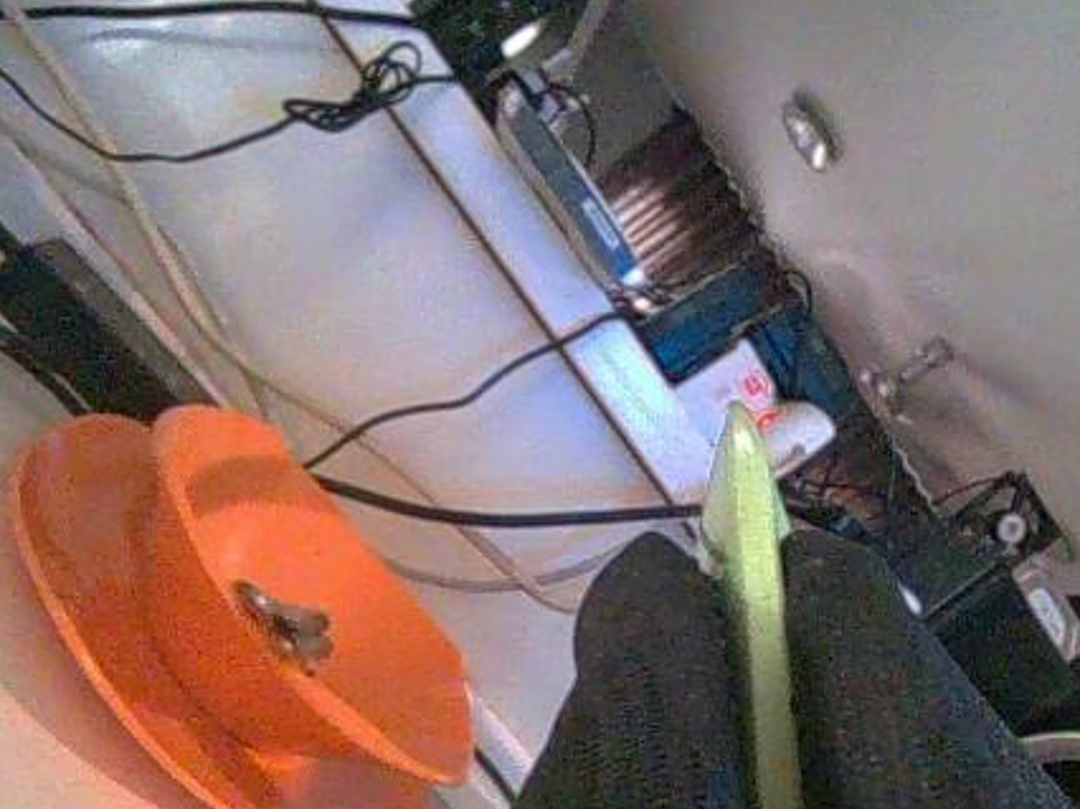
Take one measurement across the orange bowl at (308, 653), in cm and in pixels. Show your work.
Physical size ≈ 13.0 cm
Endpoints: (156, 470), (407, 772)
Size in the image = √((407 − 156)² + (772 − 470)²) = 393 px
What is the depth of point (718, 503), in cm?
10.1
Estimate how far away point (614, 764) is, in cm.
6.5
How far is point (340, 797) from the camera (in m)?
0.417
